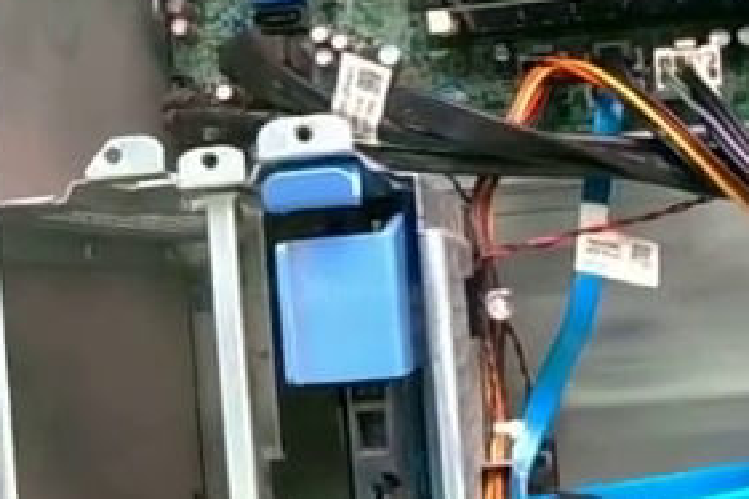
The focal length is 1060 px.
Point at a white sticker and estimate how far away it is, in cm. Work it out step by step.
Pixel: (614, 257)
Edge pixels: (577, 248), (661, 266)
Span in the image = √((661 − 577)² + (266 − 248)²) = 86 px
Real span ≈ 2.4 cm
Distance = focal length × real span / span in the image = 1060 × 2.4 / 86 = 29.6 cm
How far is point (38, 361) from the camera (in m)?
0.247
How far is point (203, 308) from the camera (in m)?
0.352
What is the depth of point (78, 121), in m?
0.273
